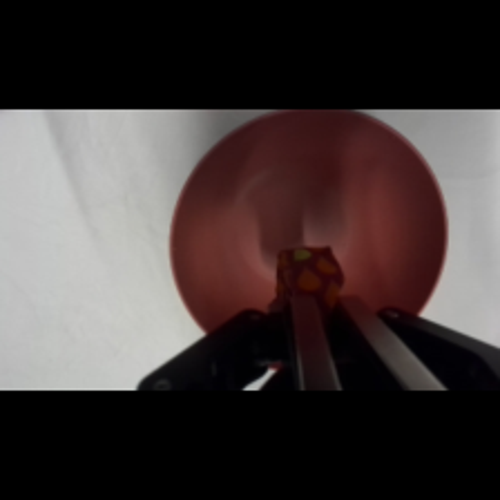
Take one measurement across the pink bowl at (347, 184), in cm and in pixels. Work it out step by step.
Real span ≈ 16.3 cm
Edges: (171, 228), (443, 204)
Span in pixels = √((443 - 171)² + (228 - 204)²) = 273 px
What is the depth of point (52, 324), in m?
0.258
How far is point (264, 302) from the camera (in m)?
0.229
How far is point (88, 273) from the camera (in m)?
0.242
